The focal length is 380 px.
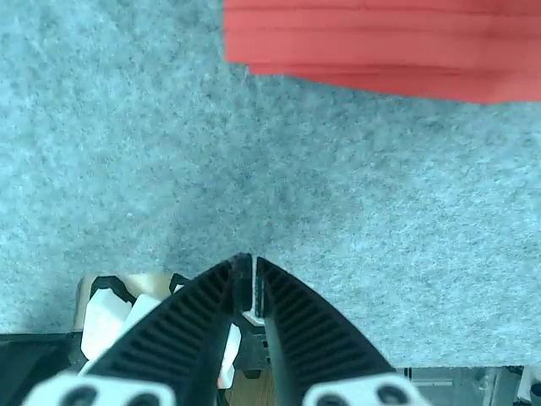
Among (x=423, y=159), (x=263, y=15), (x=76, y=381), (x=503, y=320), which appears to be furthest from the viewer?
(x=503, y=320)

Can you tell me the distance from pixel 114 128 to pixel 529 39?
18.2cm

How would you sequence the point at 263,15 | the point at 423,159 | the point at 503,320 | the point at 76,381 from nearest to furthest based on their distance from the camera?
1. the point at 76,381
2. the point at 263,15
3. the point at 423,159
4. the point at 503,320

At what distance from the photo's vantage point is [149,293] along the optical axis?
0.836 feet

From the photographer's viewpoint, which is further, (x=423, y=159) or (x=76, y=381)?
(x=423, y=159)

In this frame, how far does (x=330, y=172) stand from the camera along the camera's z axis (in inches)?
7.63

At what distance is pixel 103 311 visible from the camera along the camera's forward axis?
241 mm

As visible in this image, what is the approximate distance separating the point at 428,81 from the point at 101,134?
15.6 centimetres

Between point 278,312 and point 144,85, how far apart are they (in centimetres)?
13.0

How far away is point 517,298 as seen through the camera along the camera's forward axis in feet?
0.733

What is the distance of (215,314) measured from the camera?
10.2 cm

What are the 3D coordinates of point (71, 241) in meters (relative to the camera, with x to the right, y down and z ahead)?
(-0.127, 0.023, 0.234)

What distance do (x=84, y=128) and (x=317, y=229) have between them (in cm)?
13.3

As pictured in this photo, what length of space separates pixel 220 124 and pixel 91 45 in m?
0.067

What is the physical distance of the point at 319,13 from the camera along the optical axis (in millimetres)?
133

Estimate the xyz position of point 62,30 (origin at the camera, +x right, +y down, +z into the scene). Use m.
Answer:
(-0.097, -0.077, 0.171)

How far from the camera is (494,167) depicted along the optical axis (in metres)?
0.185

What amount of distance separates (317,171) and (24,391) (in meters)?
0.251

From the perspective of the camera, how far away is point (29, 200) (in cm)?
22.1

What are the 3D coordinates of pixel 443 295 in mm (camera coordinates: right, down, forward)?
(98, 55, 228)

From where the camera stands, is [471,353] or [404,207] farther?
[471,353]

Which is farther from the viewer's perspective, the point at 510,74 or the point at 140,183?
the point at 140,183

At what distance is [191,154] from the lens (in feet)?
0.643
